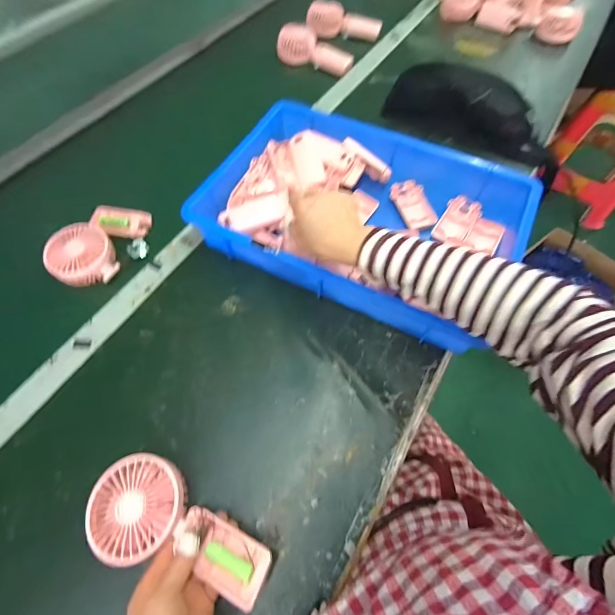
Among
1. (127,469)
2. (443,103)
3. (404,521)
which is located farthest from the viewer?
(443,103)

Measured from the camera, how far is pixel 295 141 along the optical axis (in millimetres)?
554

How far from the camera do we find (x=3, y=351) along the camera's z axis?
789 mm

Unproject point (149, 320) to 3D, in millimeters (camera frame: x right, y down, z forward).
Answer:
(-219, 18, 477)

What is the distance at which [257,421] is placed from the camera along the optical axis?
41.1cm

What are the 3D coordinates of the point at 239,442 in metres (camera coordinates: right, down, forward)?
(-0.079, 0.158, 0.399)

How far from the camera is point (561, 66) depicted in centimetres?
78.3

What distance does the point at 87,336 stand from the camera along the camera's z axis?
460 mm

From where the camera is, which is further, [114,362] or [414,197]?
[414,197]

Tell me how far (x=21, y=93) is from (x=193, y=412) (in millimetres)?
1237

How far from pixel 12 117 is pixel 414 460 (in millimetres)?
1438

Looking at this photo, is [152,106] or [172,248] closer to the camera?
[172,248]

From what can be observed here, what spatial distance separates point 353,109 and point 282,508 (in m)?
0.769

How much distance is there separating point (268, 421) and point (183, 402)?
0.112 m

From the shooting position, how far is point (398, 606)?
0.777 ft

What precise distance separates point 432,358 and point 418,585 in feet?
0.861

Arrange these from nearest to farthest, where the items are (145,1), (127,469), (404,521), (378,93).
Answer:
(127,469) → (404,521) → (378,93) → (145,1)

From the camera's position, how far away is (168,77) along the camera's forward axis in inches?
31.01

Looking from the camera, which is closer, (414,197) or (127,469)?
(127,469)

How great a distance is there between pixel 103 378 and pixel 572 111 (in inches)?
70.70

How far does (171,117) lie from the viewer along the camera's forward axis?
81.3 cm

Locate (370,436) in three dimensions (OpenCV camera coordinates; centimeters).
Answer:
(7.5, 15.3, 40.4)

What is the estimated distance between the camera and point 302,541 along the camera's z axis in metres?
0.357
